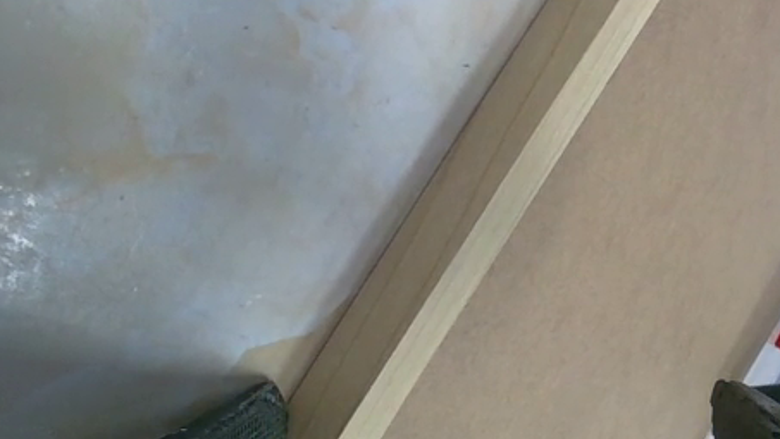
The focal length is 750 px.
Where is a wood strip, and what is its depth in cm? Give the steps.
Pixel: (534, 105)
Opposite edges: (403, 228), (480, 276)
Size in the image = √((480 − 403)² + (276 − 228)²) = 91 px
Actual size ≈ 2.0 cm
Depth = focal length × actual size ÷ size in the image = 750 × 2.0 ÷ 91 = 16.5 cm
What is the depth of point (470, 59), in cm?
14.9
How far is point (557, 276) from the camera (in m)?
0.213
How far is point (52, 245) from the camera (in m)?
0.098
